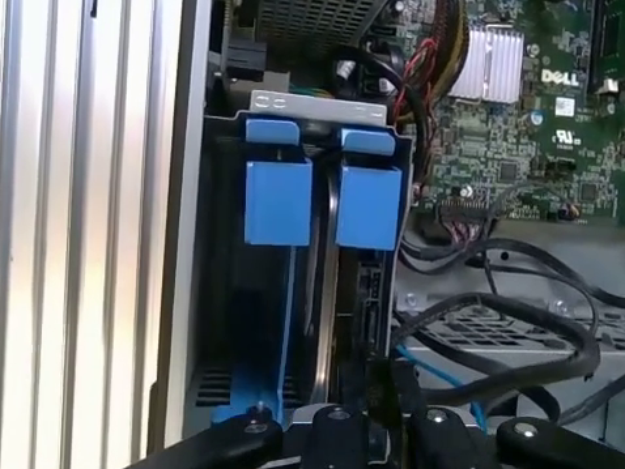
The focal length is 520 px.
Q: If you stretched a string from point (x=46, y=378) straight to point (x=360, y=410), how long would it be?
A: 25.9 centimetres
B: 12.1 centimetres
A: A
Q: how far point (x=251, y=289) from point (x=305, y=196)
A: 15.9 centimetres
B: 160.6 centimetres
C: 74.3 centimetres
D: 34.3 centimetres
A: A
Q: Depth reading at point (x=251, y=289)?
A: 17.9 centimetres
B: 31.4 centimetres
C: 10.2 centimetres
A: B
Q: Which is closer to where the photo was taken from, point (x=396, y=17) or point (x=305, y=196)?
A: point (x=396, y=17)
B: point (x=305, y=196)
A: B
